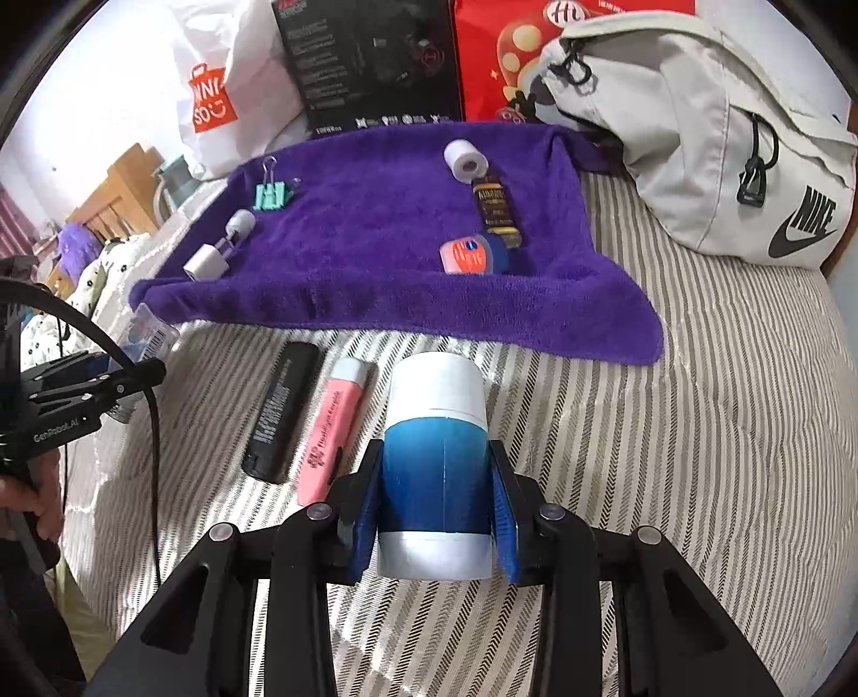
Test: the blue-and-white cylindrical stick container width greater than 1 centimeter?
Yes
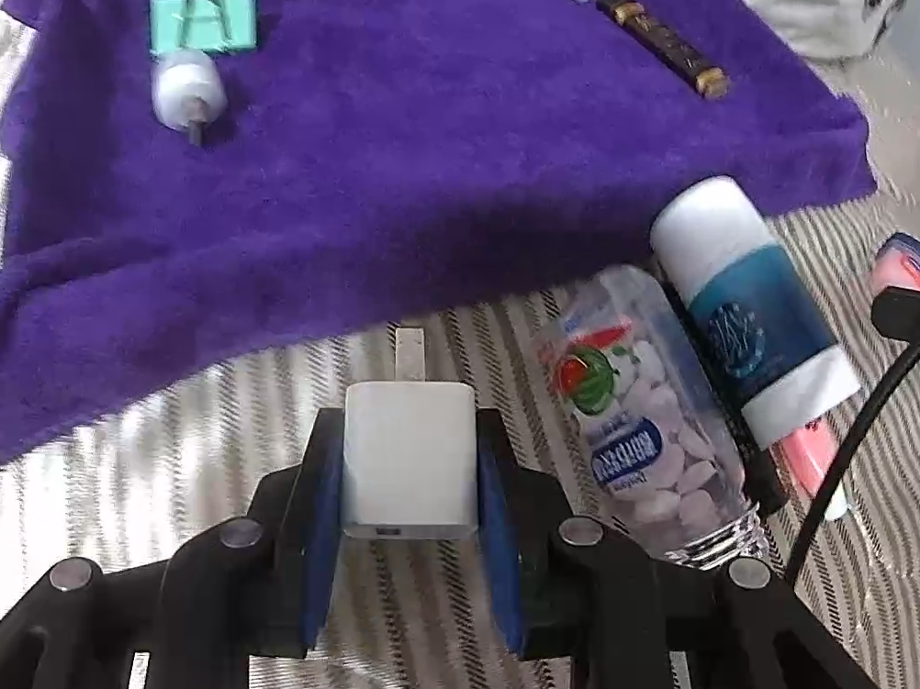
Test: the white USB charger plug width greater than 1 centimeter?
Yes
